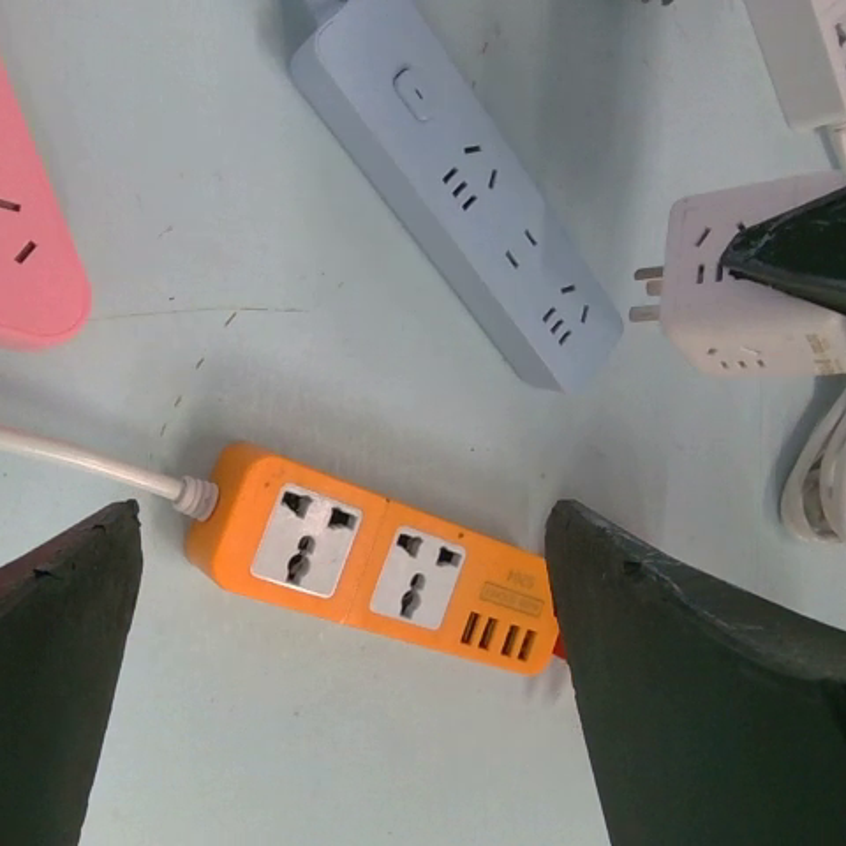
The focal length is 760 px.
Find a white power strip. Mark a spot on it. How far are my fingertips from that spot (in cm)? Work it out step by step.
Where the fingertips would meet: at (342, 521), depth ≈ 14.9 cm
White power strip: at (379, 80), depth ≈ 26.5 cm
Ahead = object depth - fingertip depth = 26.5 - 14.9 = 11.6 cm
Right of the fingertips ≈ 1.2 cm
Down from the fingertips ≈ -13.9 cm
Straight-line distance = sqrt(ahead^2 + right^2 + down^2) = sqrt(11.6^2 + 1.2^2 + (-13.9)^2) = 18.1 cm
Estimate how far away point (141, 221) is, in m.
0.259
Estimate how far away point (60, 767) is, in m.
0.107
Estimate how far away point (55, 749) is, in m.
0.105
